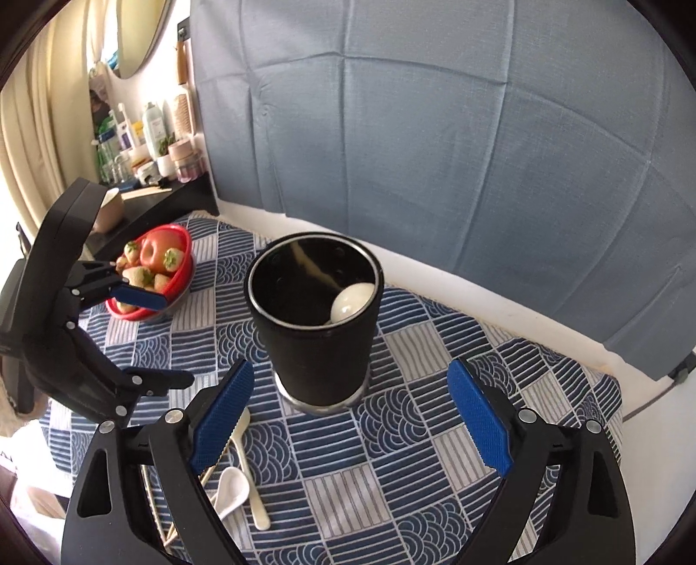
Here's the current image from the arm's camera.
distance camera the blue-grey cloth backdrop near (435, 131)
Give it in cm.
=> 27.6 cm
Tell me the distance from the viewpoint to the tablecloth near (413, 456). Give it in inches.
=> 9.5 in
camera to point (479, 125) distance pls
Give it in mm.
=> 242 mm
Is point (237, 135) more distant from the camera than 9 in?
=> yes
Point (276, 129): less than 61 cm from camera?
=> yes
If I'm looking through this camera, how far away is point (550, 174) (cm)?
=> 22.9 cm
